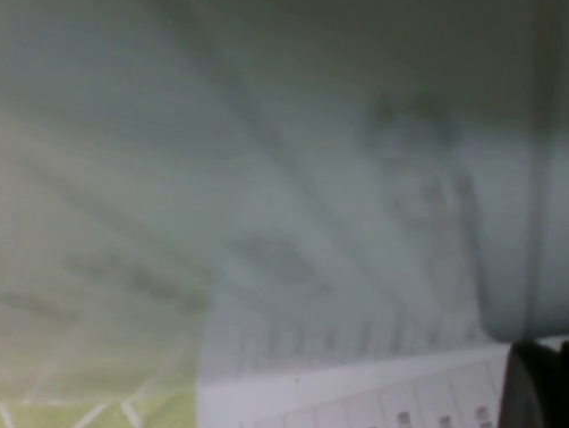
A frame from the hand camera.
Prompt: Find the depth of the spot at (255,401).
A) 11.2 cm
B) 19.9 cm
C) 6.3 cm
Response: B) 19.9 cm

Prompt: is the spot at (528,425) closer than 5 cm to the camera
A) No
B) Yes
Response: A) No

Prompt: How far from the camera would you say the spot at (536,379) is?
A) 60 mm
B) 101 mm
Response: B) 101 mm

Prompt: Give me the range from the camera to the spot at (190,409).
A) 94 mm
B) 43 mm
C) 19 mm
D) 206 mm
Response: D) 206 mm

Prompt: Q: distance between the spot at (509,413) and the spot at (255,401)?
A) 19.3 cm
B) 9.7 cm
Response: B) 9.7 cm

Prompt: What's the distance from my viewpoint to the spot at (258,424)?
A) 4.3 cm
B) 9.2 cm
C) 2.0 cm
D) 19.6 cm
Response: D) 19.6 cm

